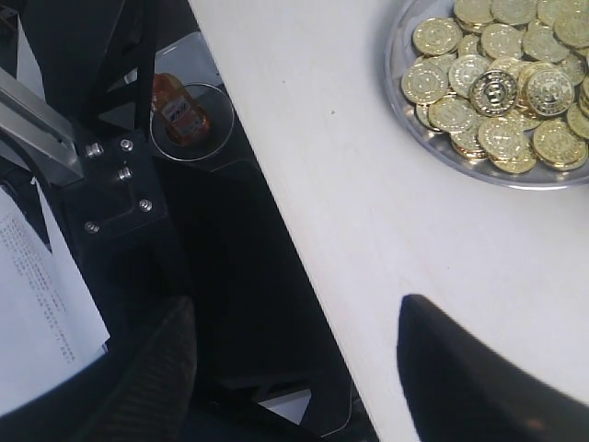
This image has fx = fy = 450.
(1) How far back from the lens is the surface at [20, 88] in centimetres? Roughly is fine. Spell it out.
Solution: twenty-three centimetres
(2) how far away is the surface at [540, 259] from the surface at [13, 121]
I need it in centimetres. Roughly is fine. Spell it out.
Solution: thirty-three centimetres
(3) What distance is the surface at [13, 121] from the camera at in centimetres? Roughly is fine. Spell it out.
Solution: twenty-two centimetres
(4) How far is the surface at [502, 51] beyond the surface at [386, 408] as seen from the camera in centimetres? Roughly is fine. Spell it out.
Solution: five centimetres
